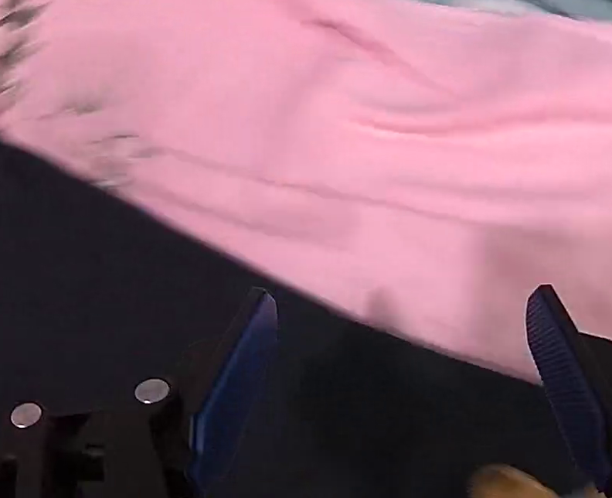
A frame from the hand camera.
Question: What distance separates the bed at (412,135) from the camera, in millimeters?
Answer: 220

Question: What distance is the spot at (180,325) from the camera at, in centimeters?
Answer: 19.2

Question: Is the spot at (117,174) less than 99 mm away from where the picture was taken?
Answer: no

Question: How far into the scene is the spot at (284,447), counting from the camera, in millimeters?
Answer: 168

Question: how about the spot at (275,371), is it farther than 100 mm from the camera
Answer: yes

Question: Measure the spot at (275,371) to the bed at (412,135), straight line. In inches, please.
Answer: 5.0

